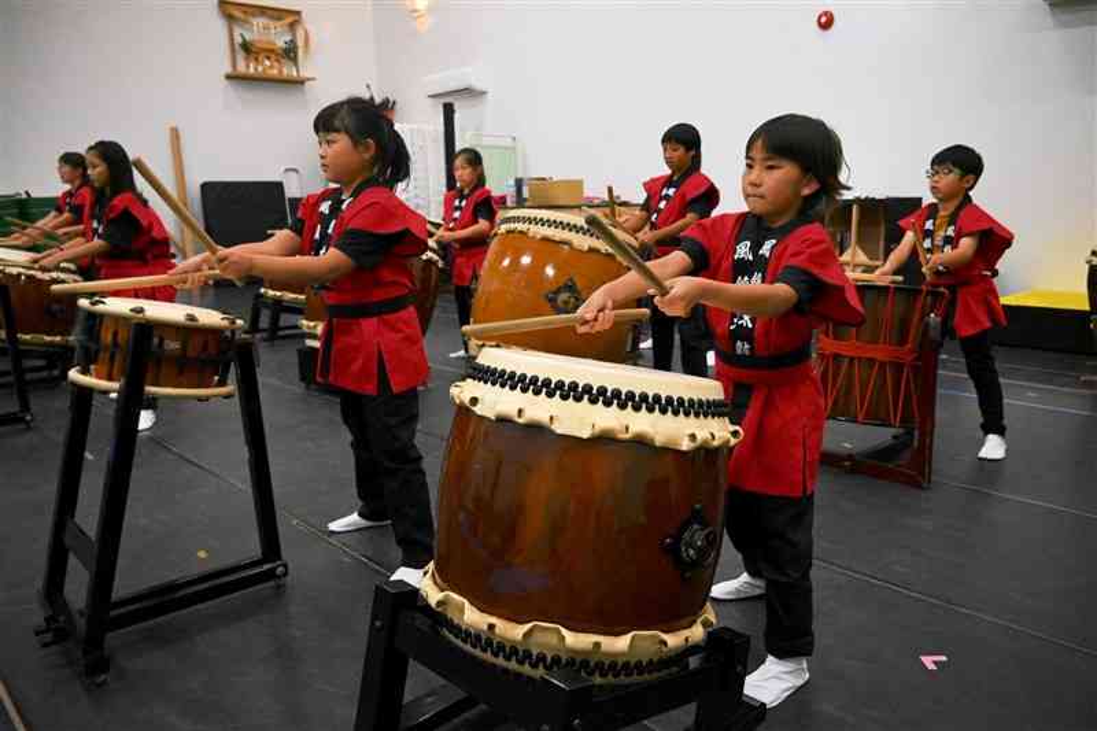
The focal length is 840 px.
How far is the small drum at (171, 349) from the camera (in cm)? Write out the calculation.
Endpoints: (78, 305), (243, 324)
True size ≈ 36.0 cm
Apparent size = sqrt((243 - 78)^2 + (324 - 305)^2) = 166 px
Distance = focal length * true size / apparent size = 840 * 36.0 / 166 = 182.2 cm
